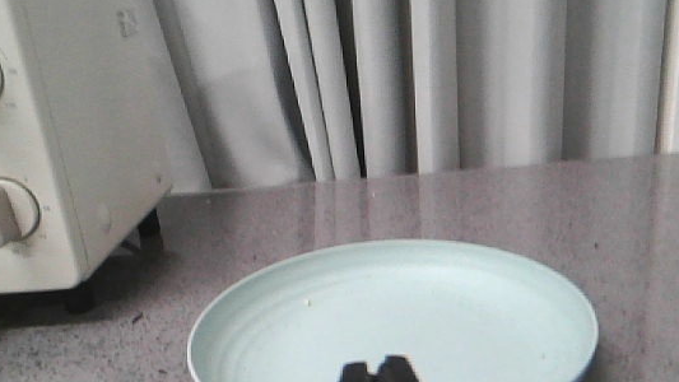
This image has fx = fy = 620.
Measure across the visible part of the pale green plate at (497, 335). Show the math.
True size ~ 18.9 cm
Opposite edges: (188, 350), (596, 341)
Size in pixels = sqrt((596 - 188)**2 + (350 - 341)**2) = 408 px
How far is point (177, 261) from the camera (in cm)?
47.8
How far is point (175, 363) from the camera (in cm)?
33.9
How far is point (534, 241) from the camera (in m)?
0.467
